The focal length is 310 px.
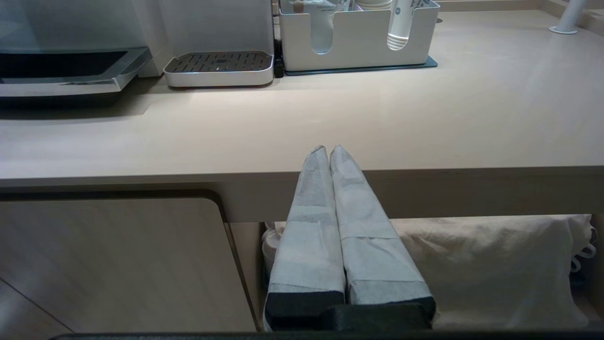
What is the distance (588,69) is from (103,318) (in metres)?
1.078

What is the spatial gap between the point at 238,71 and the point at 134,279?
15.72 inches

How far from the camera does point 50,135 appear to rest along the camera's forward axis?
43.9 cm

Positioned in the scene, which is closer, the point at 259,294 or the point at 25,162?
the point at 25,162

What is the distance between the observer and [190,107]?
0.486m

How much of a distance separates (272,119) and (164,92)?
0.214m

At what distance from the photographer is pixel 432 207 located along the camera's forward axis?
0.412m

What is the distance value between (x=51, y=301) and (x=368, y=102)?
2.286ft

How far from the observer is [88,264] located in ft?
1.629

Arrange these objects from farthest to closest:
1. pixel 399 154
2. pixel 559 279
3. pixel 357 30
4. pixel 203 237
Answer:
pixel 559 279
pixel 357 30
pixel 203 237
pixel 399 154

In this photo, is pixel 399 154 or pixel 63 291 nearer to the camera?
pixel 399 154

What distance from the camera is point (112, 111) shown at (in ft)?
1.587

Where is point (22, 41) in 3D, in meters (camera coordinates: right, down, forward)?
(-0.467, -0.222, 0.513)

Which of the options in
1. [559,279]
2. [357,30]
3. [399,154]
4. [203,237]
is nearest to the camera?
[399,154]

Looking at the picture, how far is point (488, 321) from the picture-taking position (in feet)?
2.349

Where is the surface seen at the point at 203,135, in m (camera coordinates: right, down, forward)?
(-0.136, -0.053, 0.427)

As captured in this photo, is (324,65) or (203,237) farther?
(324,65)

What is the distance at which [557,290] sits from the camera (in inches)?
26.84

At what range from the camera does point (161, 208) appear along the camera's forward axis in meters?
0.400

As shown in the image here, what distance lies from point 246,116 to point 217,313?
1.339 ft

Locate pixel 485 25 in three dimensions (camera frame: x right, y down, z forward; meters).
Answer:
(0.465, -0.374, 0.769)

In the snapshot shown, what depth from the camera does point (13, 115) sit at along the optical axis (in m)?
0.482
